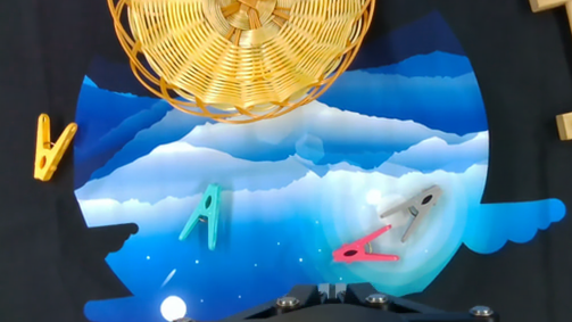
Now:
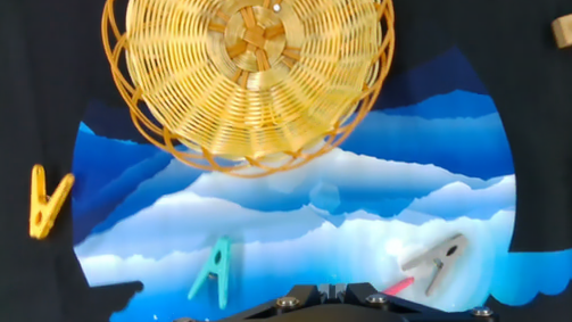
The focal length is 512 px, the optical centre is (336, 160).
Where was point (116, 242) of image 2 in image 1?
[114, 187]
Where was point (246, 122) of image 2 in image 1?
[237, 76]
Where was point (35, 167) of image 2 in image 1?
[41, 116]
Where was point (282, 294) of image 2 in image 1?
[268, 239]
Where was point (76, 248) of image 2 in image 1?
[77, 191]
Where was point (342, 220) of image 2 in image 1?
[326, 170]
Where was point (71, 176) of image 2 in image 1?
[74, 126]
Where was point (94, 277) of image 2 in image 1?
[93, 218]
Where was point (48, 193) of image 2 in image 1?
[52, 140]
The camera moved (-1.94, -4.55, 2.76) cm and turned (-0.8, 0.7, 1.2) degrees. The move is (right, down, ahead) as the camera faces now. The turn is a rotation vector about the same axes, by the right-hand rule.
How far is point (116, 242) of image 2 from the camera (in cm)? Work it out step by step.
Same point in image 1: (114, 187)
Lens distortion: small
With the camera's turn undone = (114, 187) rotated by (0.8, -0.7, -1.2) degrees = (107, 185)
Shift in y = 185 - 242 = -57 px
Pixels from centre = 185 - 160 = 25 px
Depth = (focal length * move down - pixels from centre * move ahead) / shift = (512 * (-4.55) - 25 * 2.76) / (-57) = (-2329.6 - 69) / (-57) = -2398.6 / (-57) = 42.1 cm
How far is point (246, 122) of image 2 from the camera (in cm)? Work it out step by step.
Same point in image 1: (237, 76)
Lens distortion: small
With the camera's turn undone = (237, 76) rotated by (0.8, -0.7, -1.2) degrees = (228, 71)
Shift in y = 71 - 122 = -51 px
Pixels from centre = 71 - 160 = -89 px
Depth = (focal length * move down - pixels from centre * move ahead) / shift = (512 * (-4.55) - (-89) * 2.76) / (-51) = (-2329.6 - (-245.64)) / (-51) = -2083.96 / (-51) = 40.9 cm
